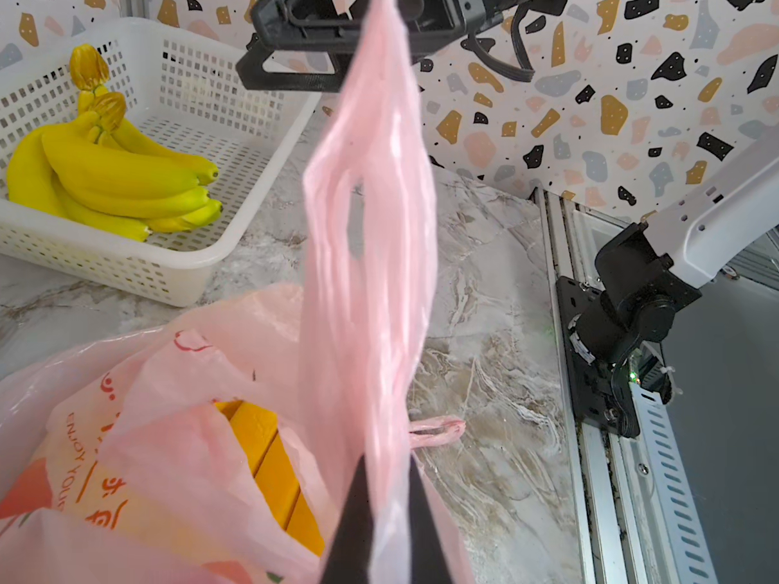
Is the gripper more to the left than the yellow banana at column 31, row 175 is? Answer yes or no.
No.
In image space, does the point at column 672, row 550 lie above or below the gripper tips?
Below.
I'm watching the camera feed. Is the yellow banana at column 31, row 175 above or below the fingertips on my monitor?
Above.
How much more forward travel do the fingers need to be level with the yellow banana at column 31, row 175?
30.4 centimetres.
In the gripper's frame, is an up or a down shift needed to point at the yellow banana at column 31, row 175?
Down.
